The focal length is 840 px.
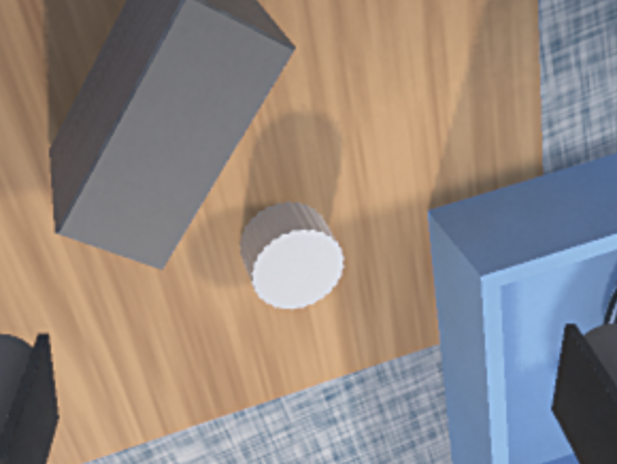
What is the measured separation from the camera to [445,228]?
11.68 inches

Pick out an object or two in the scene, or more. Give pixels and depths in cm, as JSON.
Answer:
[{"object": "box", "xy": [162, 109], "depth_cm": 20.2}, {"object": "cap", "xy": [290, 256], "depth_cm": 27.7}]

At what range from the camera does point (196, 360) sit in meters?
0.31

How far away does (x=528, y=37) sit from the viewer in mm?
281

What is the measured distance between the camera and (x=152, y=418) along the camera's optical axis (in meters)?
0.32

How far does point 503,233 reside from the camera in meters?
0.29

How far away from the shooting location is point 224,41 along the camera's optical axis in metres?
0.20

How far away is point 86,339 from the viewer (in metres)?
0.29

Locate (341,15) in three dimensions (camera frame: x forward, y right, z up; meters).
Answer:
(0.257, 0.010, 0.067)

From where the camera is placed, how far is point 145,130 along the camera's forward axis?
203 mm
